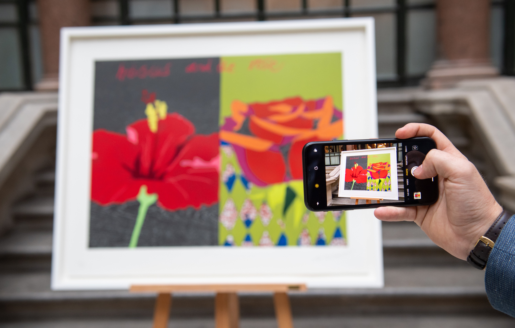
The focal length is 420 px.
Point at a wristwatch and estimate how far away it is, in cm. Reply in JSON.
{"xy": [487, 242], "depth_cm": 41.4}
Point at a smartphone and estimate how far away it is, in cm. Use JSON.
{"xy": [366, 174], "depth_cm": 45.5}
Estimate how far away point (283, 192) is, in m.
0.628
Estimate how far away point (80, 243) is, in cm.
62.6
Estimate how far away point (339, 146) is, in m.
0.464
